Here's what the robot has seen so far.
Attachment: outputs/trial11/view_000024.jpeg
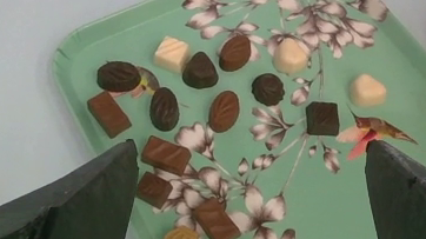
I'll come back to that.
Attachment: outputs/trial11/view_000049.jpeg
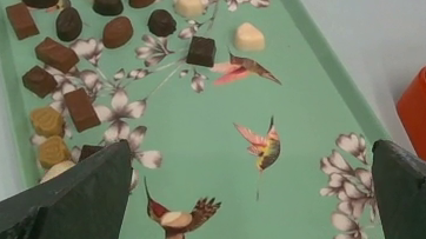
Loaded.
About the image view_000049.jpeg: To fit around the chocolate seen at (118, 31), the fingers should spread 1.1in.
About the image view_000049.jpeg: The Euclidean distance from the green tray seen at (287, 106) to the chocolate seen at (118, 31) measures 7.2in.
